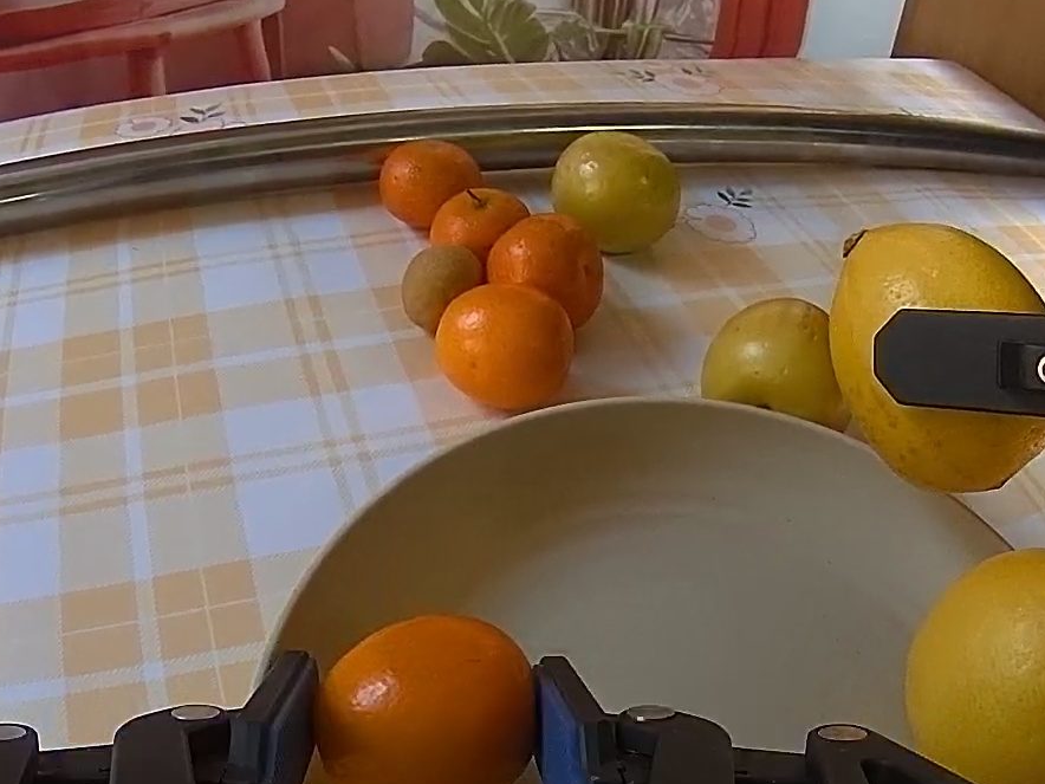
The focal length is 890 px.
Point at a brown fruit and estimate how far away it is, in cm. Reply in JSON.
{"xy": [437, 274], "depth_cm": 26.5}
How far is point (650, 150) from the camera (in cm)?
29.9
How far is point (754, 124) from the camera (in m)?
0.36
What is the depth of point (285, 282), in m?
0.30
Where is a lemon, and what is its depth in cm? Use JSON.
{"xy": [1029, 654], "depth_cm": 13.7}
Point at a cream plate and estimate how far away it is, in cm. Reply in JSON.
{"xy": [740, 569], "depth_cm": 20.8}
